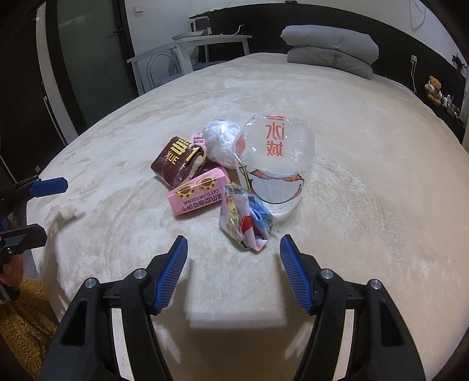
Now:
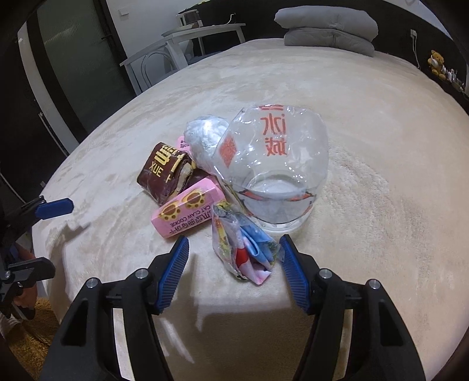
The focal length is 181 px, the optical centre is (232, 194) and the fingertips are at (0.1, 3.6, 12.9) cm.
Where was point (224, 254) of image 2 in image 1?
[232, 223]
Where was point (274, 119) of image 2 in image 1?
[276, 127]
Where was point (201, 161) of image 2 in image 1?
[215, 153]
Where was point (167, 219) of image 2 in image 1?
[181, 197]
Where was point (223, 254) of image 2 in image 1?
[232, 223]
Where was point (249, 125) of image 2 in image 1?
[257, 129]
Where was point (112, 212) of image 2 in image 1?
[123, 193]
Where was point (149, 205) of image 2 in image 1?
[160, 189]
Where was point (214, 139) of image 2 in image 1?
[229, 137]
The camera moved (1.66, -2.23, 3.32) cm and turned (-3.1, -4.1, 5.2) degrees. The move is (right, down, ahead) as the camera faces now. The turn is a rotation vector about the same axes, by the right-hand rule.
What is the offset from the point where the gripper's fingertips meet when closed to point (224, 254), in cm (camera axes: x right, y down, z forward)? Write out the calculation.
In image 1: (232, 223)
Lens distortion: small
Corrected for the turn = (232, 223) rotated by (3.1, 4.1, -5.2) degrees = (247, 212)
Disparity in y = 212 - 254 = -42 px
Pixels from centre = 212 - 194 = 18 px
Depth = (focal length * move down - pixels from centre * move ahead) / disparity = (181 * (-2.23) - 18 * 3.32) / (-42) = (-403.63 - 59.76) / (-42) = -463.39 / (-42) = 11.0 cm
Right of the camera ≈ -0.5 cm
Down from the camera ≈ 3.8 cm
From the fingertips = (right, down, depth) - fingertips = (-0.5, 3.8, 11.0) - (0.1, 3.6, 12.9) = (-0.6, 0.2, -1.9) cm
Would closing now pinch that exact spot? yes
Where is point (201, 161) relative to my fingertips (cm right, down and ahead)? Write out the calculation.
In image 1: (215, 153)
Lens distortion: small
Corrected for the turn = (215, 153) rotated by (3.1, 4.1, -5.2) degrees = (224, 144)
Disparity in x = 224 - 201 = 23 px
Pixels from centre = 224 - 232 = -8 px
Depth = (focal length * move right - pixels from centre * move ahead) / disparity = (181 * 1.66 - (-8) * 3.32) / 23 = (300.46 - (-26.56)) / 23 = 327.02 / 23 = 14.2 cm
Right of the camera = (x - centre x) * depth / focal length = (201 - 232) * 14.2 / 181 = -2.4 cm
Down from the camera = (y - centre y) * depth / focal length = (161 - 194) * 14.2 / 181 = -2.6 cm
From the fingertips = (right, down, depth) - fingertips = (-2.4, -2.6, 14.2) - (0.1, 3.6, 12.9) = (-2.5, -6.2, 1.3) cm
Would closing now pinch that exact spot? no
